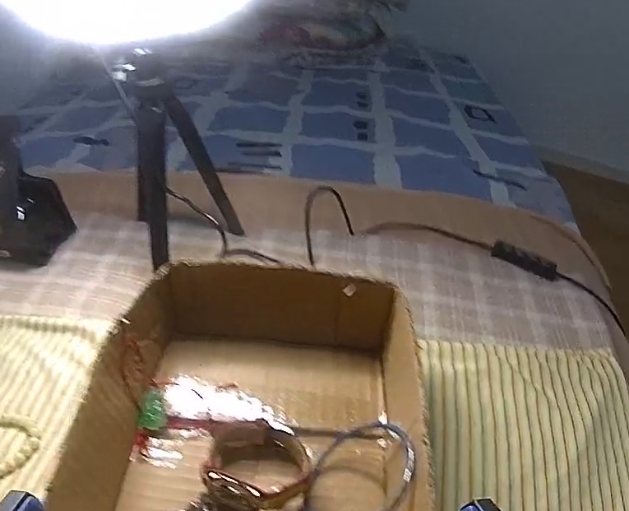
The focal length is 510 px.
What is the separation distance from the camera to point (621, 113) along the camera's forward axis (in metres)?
1.516

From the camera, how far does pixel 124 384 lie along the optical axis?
0.285 metres

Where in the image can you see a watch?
(254,478)

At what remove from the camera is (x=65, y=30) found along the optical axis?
0.328 meters

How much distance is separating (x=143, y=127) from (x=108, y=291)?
14.2cm

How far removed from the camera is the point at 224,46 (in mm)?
1079

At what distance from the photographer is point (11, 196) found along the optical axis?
39.7 cm

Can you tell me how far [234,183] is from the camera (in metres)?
0.578

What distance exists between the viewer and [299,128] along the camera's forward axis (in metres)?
0.780

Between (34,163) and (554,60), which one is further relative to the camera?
(554,60)

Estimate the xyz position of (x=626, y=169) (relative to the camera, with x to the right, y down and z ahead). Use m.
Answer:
(1.171, -0.370, 1.625)

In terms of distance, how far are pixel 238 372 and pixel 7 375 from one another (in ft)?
0.580

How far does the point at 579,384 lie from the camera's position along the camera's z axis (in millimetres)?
349

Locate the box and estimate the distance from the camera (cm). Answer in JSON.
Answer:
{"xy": [398, 355], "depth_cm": 31.3}

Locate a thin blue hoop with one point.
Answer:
[365, 478]

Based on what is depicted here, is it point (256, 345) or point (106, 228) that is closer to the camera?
point (256, 345)

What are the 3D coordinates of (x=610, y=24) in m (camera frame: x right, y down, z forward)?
(0.991, -0.806, 1.348)

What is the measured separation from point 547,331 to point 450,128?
52.9 cm

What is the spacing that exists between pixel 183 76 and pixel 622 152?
4.956 feet

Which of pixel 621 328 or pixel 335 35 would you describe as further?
pixel 335 35
